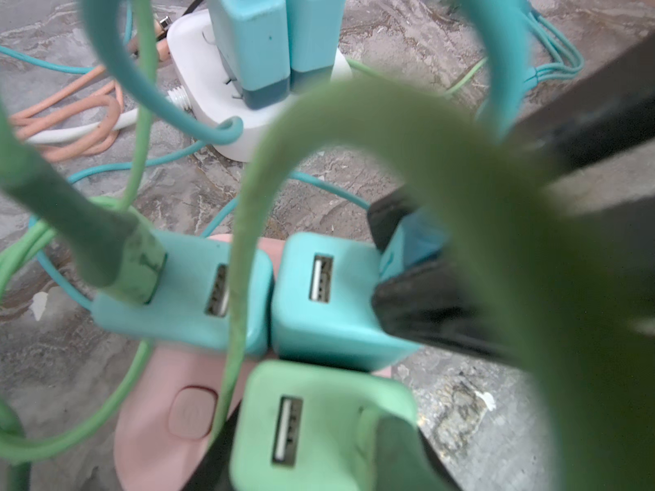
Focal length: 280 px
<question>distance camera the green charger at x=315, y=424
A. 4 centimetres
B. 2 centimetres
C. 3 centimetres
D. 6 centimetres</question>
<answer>D.</answer>
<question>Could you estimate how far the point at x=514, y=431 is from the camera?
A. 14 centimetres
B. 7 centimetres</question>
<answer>A.</answer>
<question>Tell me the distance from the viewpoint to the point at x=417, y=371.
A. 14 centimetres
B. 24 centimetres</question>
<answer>A.</answer>
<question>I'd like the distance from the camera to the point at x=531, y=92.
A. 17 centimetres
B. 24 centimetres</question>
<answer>B.</answer>
